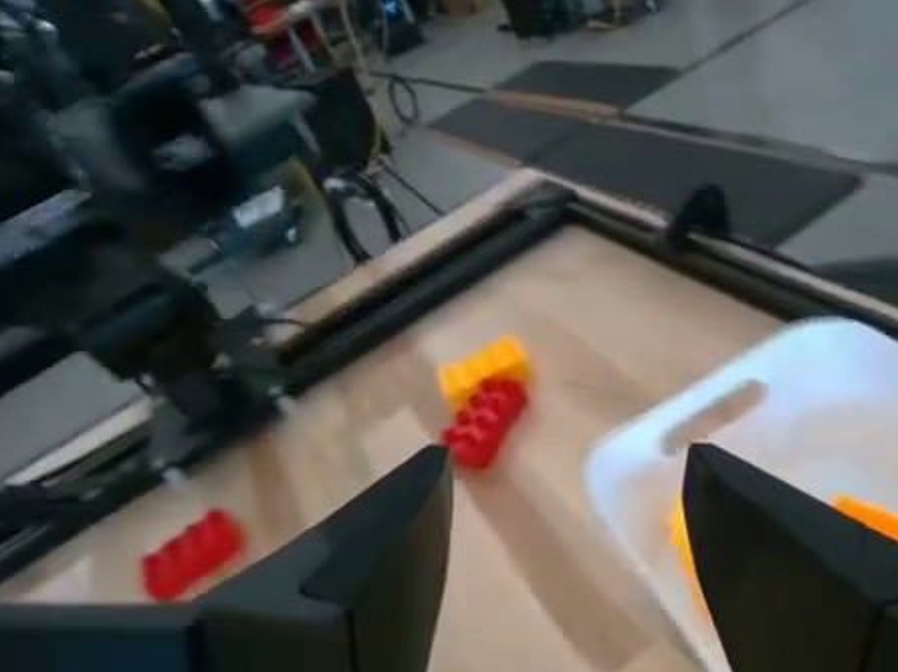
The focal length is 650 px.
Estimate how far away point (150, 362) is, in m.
0.505
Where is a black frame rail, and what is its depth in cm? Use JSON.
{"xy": [105, 479], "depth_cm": 53.3}
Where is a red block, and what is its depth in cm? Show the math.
Location: (473, 436)
Edge pixels: (458, 462), (508, 379)
Size in the image = √((508 − 458)² + (462 − 379)²) = 97 px
Actual size ≈ 6.5 cm
Distance from the camera = focal length × actual size / size in the image = 650 × 6.5 / 97 = 43.6 cm
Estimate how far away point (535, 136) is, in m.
3.292
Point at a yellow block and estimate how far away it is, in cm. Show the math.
Location: (501, 360)
Edge pixels: (440, 389), (526, 353)
Size in the image = √((526 − 440)² + (389 − 353)²) = 93 px
Actual size ≈ 6.6 cm
Distance from the camera = focal length × actual size / size in the image = 650 × 6.6 / 93 = 46.1 cm
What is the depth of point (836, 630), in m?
0.063
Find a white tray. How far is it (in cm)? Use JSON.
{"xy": [868, 426], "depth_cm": 29.4}
